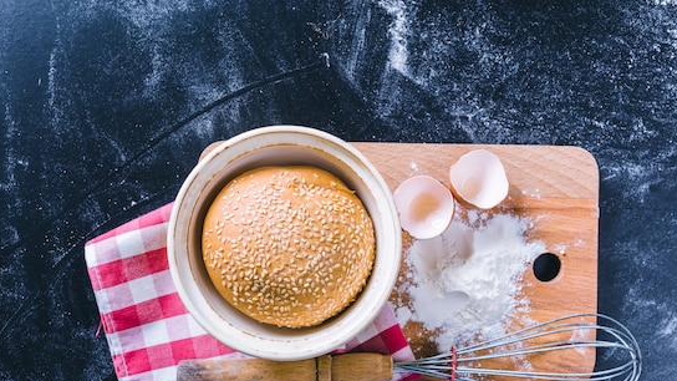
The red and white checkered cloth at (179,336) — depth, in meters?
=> 0.739 meters
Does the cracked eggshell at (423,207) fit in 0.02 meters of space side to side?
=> no
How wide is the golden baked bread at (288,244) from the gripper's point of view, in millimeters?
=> 102 millimeters
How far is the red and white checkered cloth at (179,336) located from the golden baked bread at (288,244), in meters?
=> 0.155 meters
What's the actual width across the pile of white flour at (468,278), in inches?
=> 2.9 inches
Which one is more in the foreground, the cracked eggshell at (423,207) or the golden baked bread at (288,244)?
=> the golden baked bread
